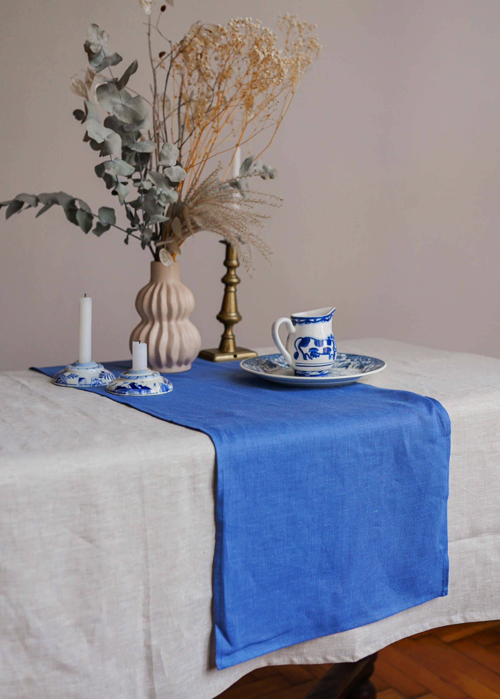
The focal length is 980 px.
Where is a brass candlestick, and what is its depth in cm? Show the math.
Pixel: (229, 314)
Opposite edges: (226, 361), (230, 243)
Size in the image = sqrt((230 - 226)^2 + (361 - 243)^2) = 118 px
Actual size: about 22.7 cm
Distance = focal length * actual size / size in the image = 980 * 22.7 / 118 = 188.5 cm
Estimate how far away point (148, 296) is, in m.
1.74
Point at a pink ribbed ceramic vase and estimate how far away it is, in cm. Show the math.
Pixel: (166, 321)
Opposite edges: (159, 262), (172, 371)
Size in the image = sqrt((172 - 159)^2 + (371 - 262)^2) = 110 px
Actual size: about 19.5 cm
Distance = focal length * actual size / size in the image = 980 * 19.5 / 110 = 173.7 cm
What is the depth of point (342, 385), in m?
1.61
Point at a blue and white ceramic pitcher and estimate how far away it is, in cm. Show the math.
Pixel: (308, 342)
Opposite edges: (303, 311), (312, 375)
Size in the image = sqrt((312 - 303)^2 + (375 - 311)^2) = 65 px
Actual size: about 10.7 cm
Distance = focal length * actual size / size in the image = 980 * 10.7 / 65 = 161.3 cm
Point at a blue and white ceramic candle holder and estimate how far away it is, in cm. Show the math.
Pixel: (84, 361)
Opposite edges: (82, 387), (86, 294)
Size in the image = sqrt((86 - 82)^2 + (387 - 294)^2) = 93 px
Actual size: about 15.6 cm
Distance = focal length * actual size / size in the image = 980 * 15.6 / 93 = 164.4 cm
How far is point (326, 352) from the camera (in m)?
1.62
